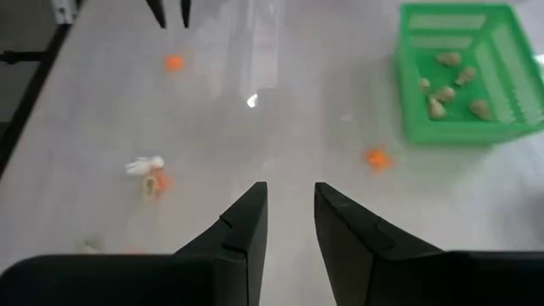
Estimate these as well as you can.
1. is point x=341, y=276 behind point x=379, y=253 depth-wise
Yes.
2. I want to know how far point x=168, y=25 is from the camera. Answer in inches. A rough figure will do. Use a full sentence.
Seen from the camera, point x=168, y=25 lies at a depth of 15in.
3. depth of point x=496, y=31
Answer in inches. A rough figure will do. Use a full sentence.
The distance from the camera to point x=496, y=31 is 11in.
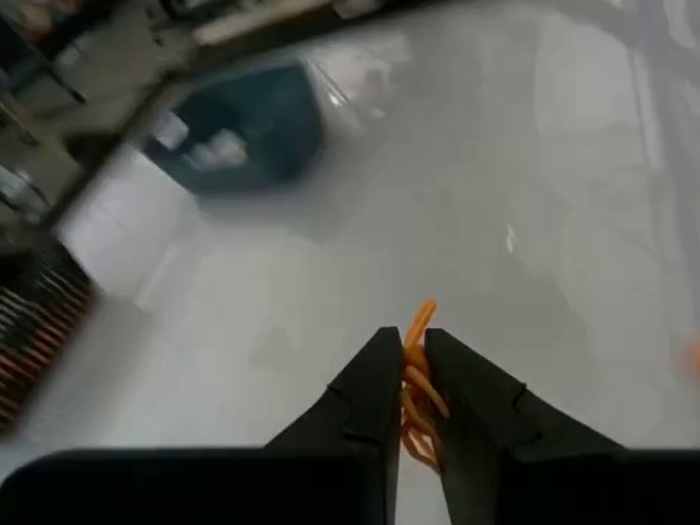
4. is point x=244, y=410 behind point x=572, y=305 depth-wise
Yes.
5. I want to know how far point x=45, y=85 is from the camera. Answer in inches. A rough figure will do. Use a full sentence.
Seen from the camera, point x=45, y=85 lies at a depth of 162in.
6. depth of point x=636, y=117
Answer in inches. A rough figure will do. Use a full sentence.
The distance from the camera to point x=636, y=117 is 11in.
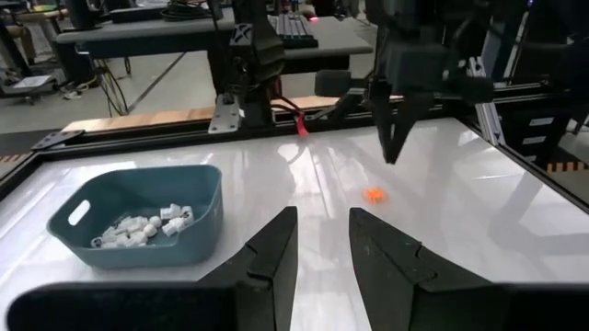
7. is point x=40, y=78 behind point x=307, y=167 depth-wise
Yes.
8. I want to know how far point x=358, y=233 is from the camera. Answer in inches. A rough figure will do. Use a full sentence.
Seen from the camera, point x=358, y=233 lies at a depth of 4in.
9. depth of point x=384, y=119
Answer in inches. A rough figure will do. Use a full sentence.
The distance from the camera to point x=384, y=119 is 13in.
